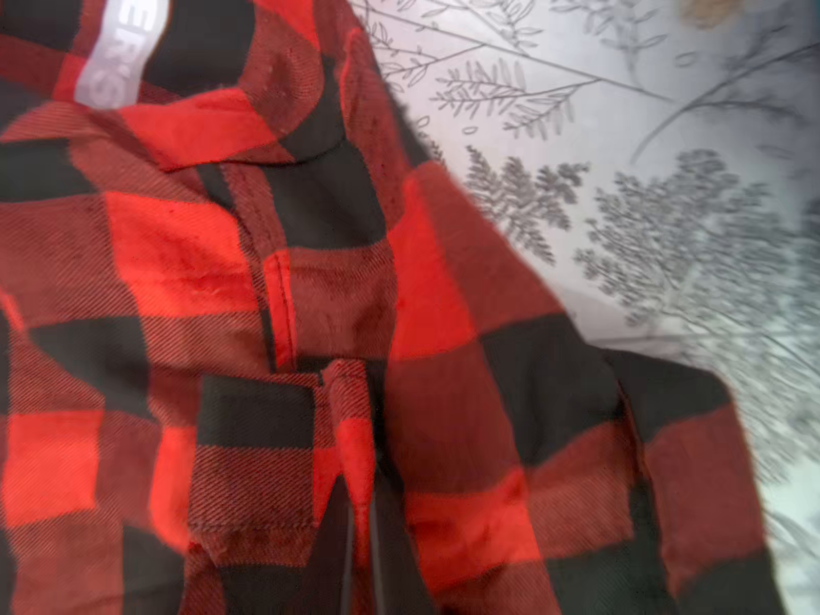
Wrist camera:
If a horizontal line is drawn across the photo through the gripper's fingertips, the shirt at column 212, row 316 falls above it.
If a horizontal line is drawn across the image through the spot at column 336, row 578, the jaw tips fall above it.
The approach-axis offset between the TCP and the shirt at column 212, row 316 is 30 mm.
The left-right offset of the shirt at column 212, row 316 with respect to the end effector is 44 mm to the left.
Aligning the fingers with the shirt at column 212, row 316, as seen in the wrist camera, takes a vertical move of 37 mm up.
